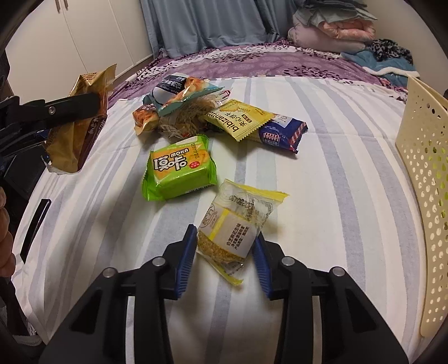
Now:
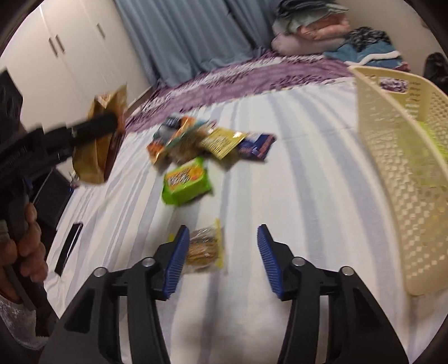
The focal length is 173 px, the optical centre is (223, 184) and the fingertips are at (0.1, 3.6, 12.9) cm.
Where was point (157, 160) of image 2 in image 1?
[143, 130]
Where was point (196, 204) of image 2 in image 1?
[193, 201]
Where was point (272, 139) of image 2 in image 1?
[303, 129]
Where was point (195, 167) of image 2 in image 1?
[195, 149]
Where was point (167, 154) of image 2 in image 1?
[158, 125]
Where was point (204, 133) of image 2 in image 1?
[213, 104]
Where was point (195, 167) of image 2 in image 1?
[195, 148]
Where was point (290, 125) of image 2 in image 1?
[322, 118]
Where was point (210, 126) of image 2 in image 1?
[221, 97]
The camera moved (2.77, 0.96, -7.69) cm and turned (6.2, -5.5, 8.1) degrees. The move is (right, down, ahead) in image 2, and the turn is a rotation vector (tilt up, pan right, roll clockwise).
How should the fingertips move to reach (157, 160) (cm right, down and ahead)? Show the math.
Same point in image 1: (143, 130)
Lens distortion: too large to triangulate
Depth ≈ 30.2 cm
Right of the camera ≈ -12.3 cm
Down from the camera ≈ -4.5 cm
Offset = (right, down, depth) - fingertips = (-12.3, -4.5, 30.2) - (0.1, 3.6, 12.9) = (-12.4, -8.1, 17.3) cm
Between the fingers? no
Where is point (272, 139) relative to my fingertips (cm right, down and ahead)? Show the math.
Same point in image 1: (303, 129)
Lens distortion: too large to triangulate
Depth ≈ 25.3 cm
Right of the camera ≈ 7.5 cm
Down from the camera ≈ -6.9 cm
Offset = (right, down, depth) - fingertips = (7.5, -6.9, 25.3) - (0.1, 3.6, 12.9) = (7.4, -10.5, 12.4) cm
Between the fingers? no
